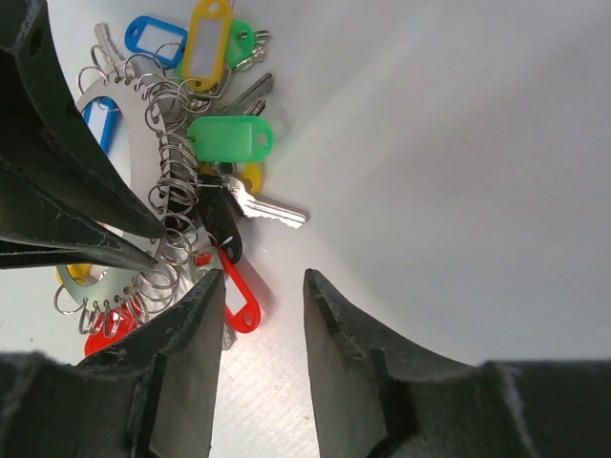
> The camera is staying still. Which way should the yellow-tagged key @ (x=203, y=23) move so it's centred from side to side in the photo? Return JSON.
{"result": "right"}
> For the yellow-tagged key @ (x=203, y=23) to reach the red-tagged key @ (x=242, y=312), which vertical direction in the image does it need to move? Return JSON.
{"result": "down"}
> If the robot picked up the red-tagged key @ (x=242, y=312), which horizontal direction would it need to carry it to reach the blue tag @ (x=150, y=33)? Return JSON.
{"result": "left"}
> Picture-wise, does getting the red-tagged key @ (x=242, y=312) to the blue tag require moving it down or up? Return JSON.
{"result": "up"}
